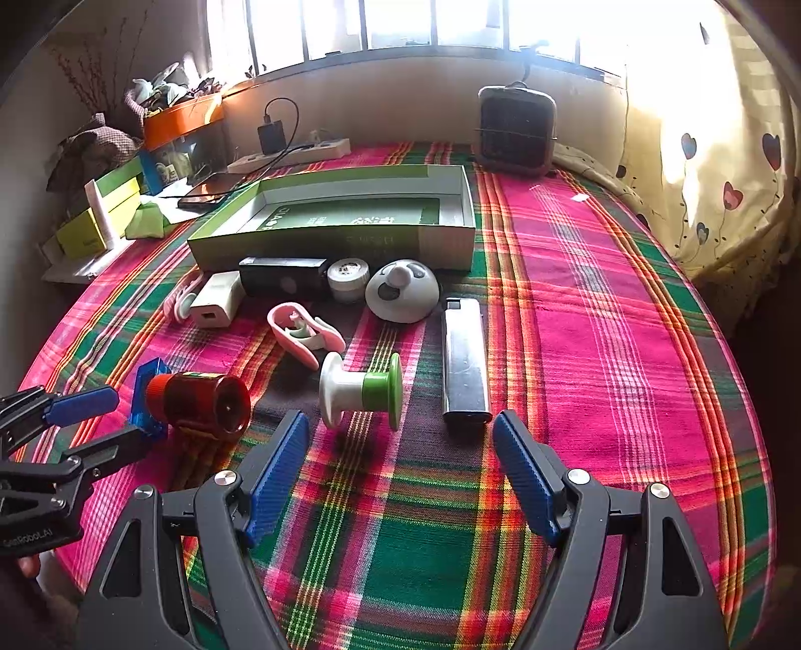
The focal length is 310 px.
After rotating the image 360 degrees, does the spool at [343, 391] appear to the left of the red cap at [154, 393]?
no
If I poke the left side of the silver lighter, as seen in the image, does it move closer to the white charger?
no
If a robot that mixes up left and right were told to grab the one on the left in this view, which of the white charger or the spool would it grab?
the spool
